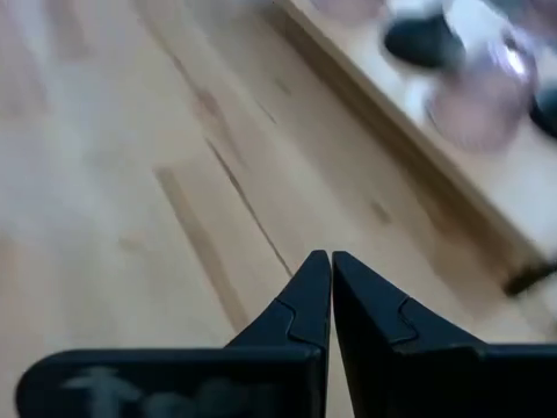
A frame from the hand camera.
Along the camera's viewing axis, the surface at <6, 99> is 0.285 metres out.
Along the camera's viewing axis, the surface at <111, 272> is 0.224 metres out.
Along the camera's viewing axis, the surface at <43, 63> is 0.309 metres out.
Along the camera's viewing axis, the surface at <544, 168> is 0.246 metres out.
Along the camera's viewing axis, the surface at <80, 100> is 0.293 metres out.
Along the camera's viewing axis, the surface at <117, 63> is 0.319 metres out.
